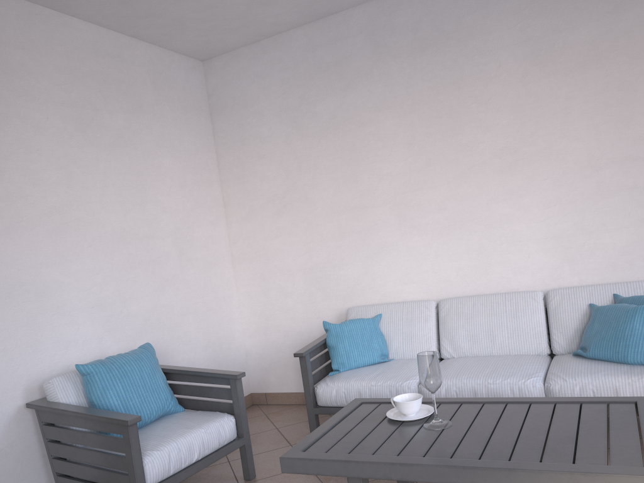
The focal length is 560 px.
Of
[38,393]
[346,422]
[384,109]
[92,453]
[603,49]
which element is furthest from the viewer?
[384,109]

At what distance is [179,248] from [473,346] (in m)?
2.19

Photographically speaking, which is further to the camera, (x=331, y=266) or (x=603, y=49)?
(x=331, y=266)

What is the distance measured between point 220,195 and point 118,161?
3.51 ft

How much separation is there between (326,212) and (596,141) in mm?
1883

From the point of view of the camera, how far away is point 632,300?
300 centimetres

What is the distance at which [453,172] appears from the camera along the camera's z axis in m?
3.78

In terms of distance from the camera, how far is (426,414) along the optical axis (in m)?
2.32

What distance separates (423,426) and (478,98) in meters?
2.33

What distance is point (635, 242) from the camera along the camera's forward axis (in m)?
3.32

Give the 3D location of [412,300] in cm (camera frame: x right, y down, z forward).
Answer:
(64, 42, 397)

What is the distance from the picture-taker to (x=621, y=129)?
130 inches

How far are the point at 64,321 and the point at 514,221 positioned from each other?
9.25 ft

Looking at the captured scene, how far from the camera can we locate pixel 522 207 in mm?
3591

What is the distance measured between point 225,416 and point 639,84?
9.96 ft

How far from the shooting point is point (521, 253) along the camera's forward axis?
3.61m

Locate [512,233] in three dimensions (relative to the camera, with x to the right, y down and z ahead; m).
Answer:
(1.24, -0.05, 3.63)

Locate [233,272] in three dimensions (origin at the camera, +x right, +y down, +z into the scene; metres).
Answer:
(-0.74, 0.26, 4.65)

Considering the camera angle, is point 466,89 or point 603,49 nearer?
point 603,49

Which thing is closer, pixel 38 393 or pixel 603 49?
pixel 38 393

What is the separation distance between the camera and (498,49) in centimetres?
360

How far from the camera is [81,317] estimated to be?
10.8ft

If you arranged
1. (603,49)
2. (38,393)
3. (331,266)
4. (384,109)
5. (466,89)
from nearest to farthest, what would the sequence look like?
(38,393)
(603,49)
(466,89)
(384,109)
(331,266)
